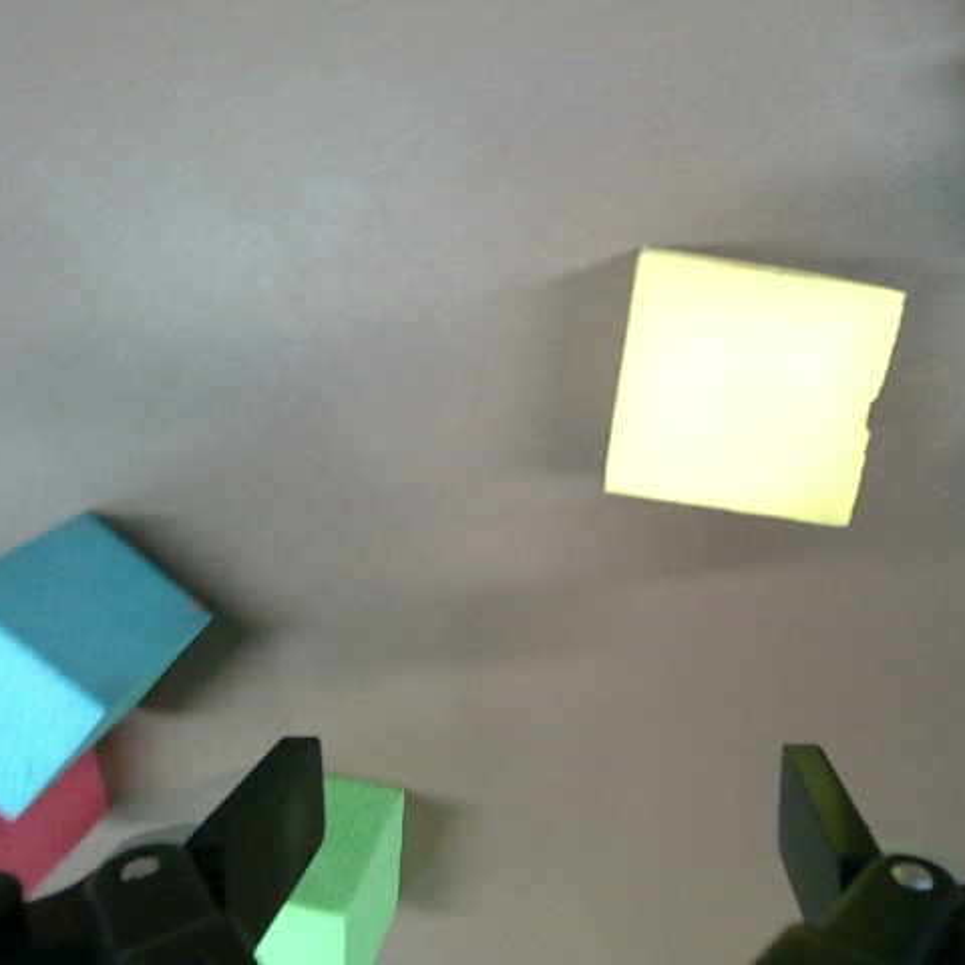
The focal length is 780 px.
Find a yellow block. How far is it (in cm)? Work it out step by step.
Pixel: (752, 362)
Opposite edges: (623, 369), (869, 408)
Span in the image = sqrt((869 - 623)^2 + (408 - 369)^2) = 249 px
Physical span: about 6.0 cm
Distance from the camera = focal length * physical span / span in the image = 780 * 6.0 / 249 = 18.8 cm
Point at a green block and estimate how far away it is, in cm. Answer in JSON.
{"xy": [338, 913], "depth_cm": 25.1}
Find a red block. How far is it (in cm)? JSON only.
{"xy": [25, 845], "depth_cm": 27.9}
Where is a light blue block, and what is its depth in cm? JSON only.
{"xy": [69, 624], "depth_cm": 24.2}
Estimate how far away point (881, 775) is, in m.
0.287
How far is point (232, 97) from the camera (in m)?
0.230
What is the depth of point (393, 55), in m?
0.223
